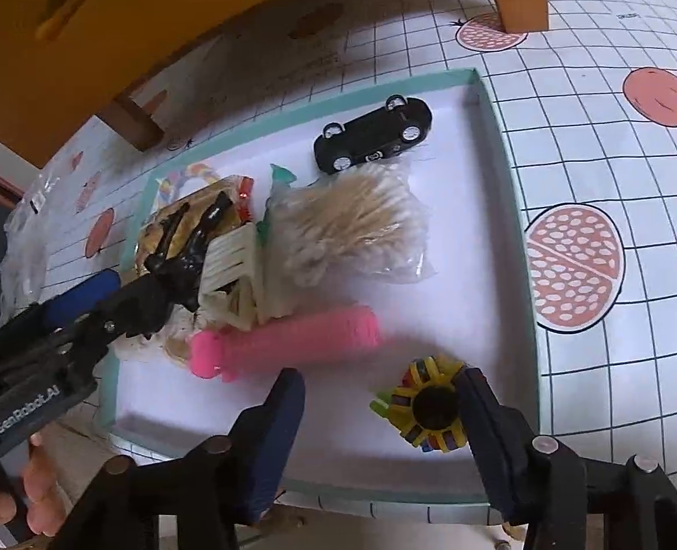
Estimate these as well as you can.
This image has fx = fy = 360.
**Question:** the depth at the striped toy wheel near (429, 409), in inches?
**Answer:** ~4.6 inches

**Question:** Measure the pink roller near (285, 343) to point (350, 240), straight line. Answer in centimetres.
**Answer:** ~5.8 centimetres

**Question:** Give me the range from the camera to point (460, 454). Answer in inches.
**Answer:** ~5.6 inches

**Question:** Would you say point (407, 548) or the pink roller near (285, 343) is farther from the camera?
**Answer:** point (407, 548)

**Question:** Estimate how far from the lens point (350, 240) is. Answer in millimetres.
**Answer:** ~163 millimetres

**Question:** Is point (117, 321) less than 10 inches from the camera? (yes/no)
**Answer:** yes

